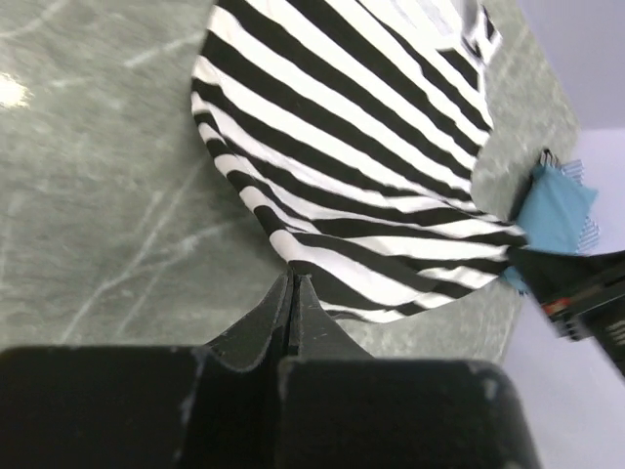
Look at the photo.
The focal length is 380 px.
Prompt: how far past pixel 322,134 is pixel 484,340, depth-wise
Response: 325mm.

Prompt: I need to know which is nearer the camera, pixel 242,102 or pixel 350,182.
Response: Pixel 242,102.

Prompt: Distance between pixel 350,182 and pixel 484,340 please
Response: 466mm.

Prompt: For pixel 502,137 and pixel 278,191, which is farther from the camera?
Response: Pixel 502,137.

